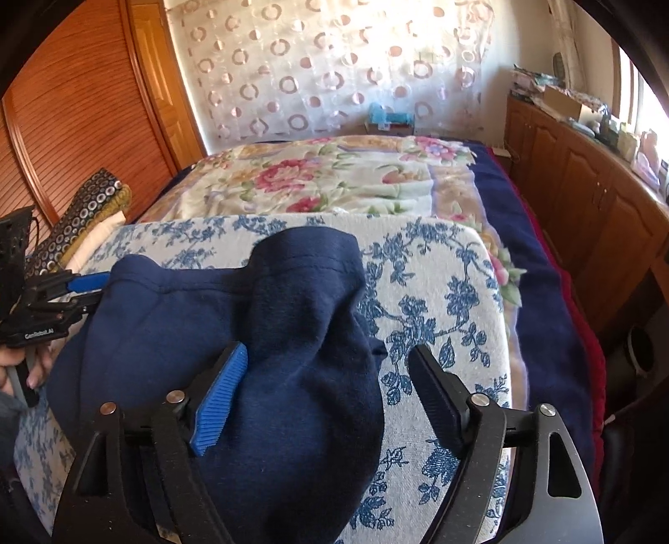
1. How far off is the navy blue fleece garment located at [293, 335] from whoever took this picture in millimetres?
Roughly 121mm.
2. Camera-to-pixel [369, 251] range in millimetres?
The depth is 195mm.
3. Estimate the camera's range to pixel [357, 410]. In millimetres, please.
104mm from the camera.
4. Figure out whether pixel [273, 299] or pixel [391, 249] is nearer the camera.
Pixel [273, 299] is nearer.
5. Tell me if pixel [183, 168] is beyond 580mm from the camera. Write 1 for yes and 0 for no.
1
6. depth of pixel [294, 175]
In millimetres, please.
I'd estimate 922mm.
